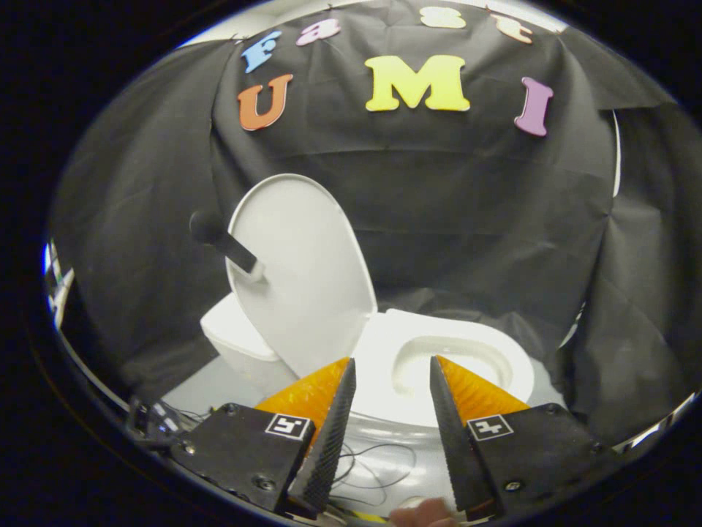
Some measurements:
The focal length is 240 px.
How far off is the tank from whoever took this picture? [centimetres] about 33.6 centimeters
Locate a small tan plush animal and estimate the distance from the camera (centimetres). not found
